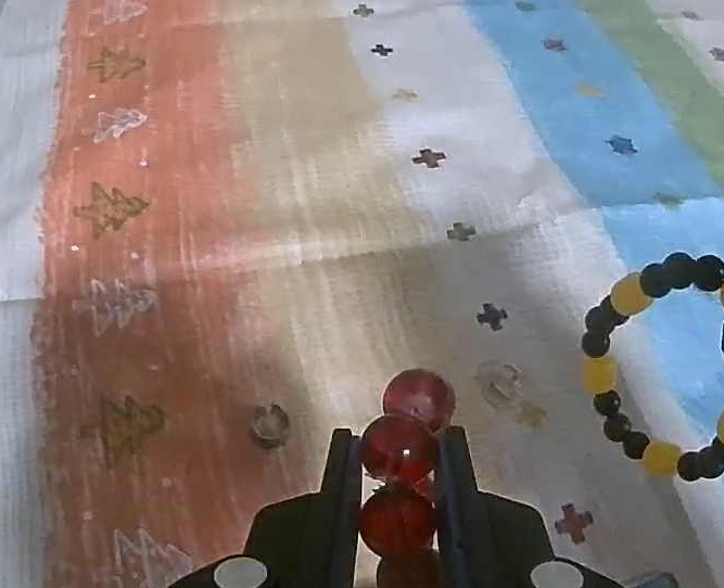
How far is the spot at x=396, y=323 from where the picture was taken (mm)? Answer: 333
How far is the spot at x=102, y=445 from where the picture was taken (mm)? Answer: 278
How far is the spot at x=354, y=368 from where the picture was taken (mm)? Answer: 318
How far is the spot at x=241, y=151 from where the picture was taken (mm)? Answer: 390
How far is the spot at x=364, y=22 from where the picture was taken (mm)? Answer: 476
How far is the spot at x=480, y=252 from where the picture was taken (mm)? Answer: 362
